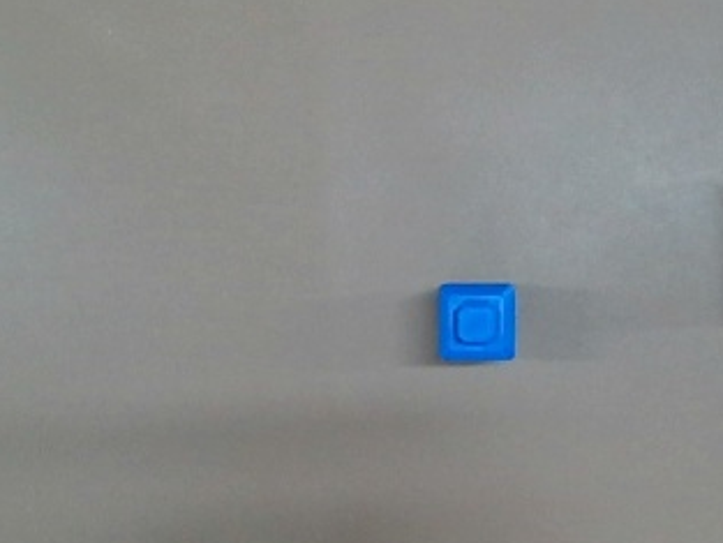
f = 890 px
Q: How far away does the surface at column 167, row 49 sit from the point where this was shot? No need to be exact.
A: 635 mm
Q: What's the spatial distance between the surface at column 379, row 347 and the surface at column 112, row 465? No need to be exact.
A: 209 mm
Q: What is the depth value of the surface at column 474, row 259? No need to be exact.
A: 602 mm
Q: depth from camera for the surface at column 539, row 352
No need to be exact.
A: 594 mm
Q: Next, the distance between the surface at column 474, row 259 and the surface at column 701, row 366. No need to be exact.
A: 169 mm
